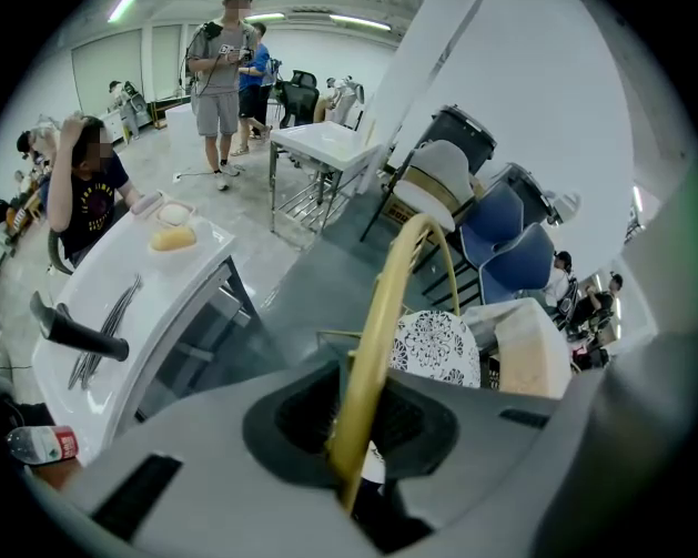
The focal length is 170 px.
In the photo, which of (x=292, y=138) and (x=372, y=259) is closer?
(x=292, y=138)

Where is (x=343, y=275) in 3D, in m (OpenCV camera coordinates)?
(-0.031, -0.019, 0.930)

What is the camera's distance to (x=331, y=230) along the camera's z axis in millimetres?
1060

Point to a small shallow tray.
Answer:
(172, 223)

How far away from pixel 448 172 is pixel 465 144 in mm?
465

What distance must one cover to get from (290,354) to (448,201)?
4.509 ft

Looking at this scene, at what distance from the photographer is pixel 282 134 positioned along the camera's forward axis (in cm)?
65.6

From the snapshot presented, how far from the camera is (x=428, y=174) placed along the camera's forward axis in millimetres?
959

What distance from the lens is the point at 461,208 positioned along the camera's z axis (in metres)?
1.033

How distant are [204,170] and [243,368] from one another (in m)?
1.935

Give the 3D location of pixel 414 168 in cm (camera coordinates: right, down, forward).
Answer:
(43.3, -73.3, 95.0)

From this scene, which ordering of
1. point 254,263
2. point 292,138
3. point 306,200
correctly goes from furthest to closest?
1. point 306,200
2. point 254,263
3. point 292,138

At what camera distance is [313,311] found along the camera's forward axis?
0.795m

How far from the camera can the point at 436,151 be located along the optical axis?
838 mm

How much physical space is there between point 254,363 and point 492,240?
163.5cm

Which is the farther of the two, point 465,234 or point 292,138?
point 465,234

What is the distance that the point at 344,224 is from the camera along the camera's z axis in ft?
3.647

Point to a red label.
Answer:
(68, 443)

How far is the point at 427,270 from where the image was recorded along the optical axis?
137.2cm
